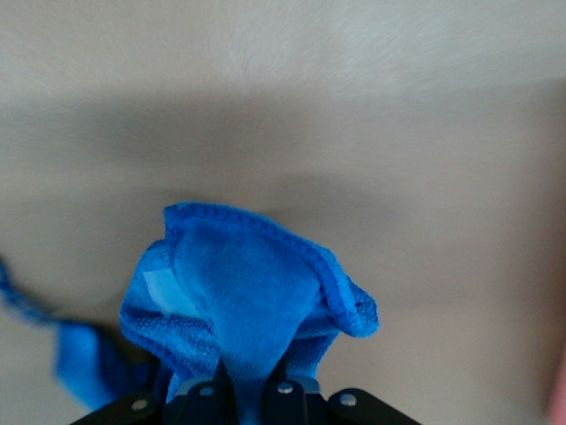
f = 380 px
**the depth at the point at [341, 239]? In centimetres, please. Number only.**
20

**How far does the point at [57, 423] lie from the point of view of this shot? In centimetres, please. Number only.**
23

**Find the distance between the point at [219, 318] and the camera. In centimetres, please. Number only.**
13

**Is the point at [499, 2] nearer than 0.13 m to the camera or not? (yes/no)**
No.

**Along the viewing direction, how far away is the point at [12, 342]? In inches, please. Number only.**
8

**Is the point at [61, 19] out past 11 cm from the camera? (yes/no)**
Yes.

